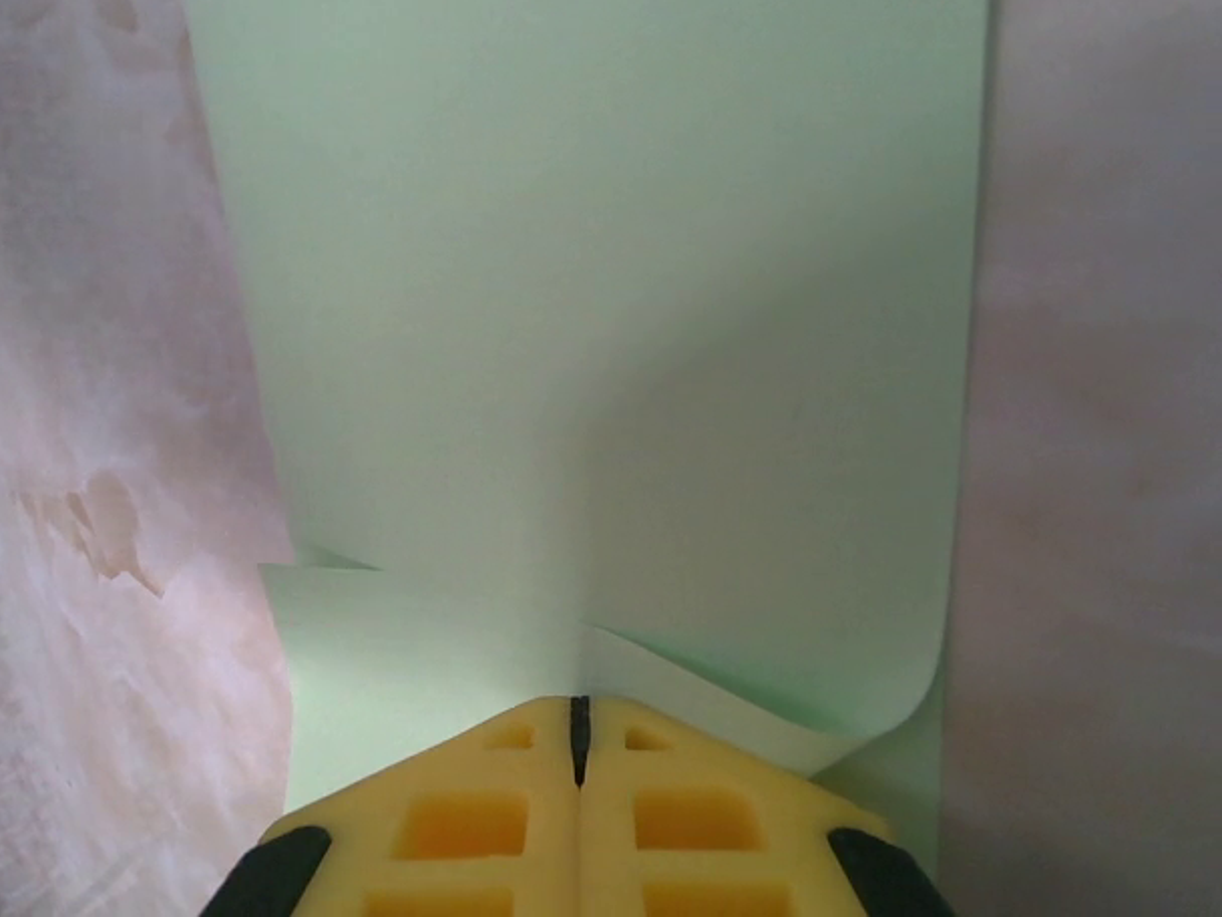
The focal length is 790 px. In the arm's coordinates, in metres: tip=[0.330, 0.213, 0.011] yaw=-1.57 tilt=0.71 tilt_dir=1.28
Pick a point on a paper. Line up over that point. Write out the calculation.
Paper: pixel (603, 232)
Where the gripper would land: (597, 732)
Error right in the picture ≈ 0.001 m
Error up in the picture ≈ 0.058 m
Picture right, in the arm's axes = (cos(yaw), sin(yaw)) = (cos(-1.57), sin(-1.57)) = (0.001, -1.000)
Picture up, in the arm's axes = (-sin(yaw), cos(yaw)) = (1.000, 0.001)
Move = error right · picture right + error up · picture up = 0.001 · (0.001, -1.000) + 0.058 · (1.000, 0.001) = (0.058, -0.001) m
New position = tip + move = (0.330, 0.213) + (0.058, -0.001) = (0.388, 0.212) m
Length of the move = √(0.058² + (-0.001)²) = 0.058 m
Lined up already (within 0.02 m)? 0.058 ≥ 0.02, so no
